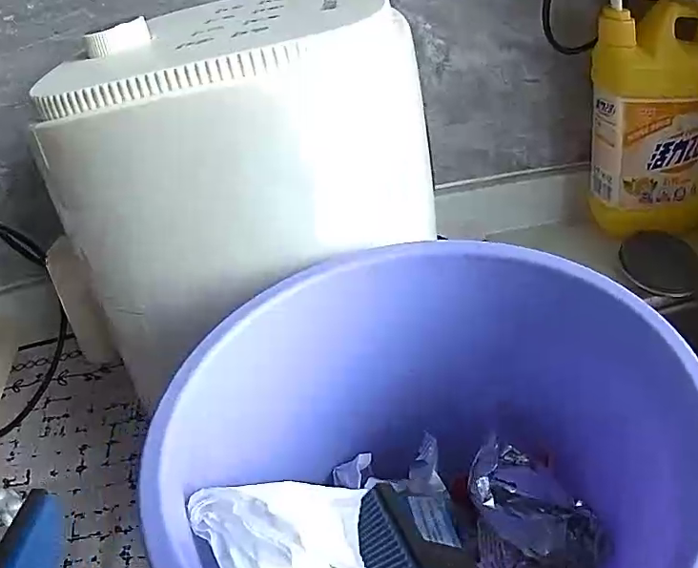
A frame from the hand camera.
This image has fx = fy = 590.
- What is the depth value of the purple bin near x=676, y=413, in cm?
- 18.0 centimetres
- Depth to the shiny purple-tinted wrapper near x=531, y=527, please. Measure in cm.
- 23.7 centimetres
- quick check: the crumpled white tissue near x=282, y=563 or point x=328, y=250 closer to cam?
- The crumpled white tissue near x=282, y=563
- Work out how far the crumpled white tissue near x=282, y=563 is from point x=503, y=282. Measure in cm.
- 14.5 centimetres
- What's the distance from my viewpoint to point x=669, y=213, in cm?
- 49.4 centimetres
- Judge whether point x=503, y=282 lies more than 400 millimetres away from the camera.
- No
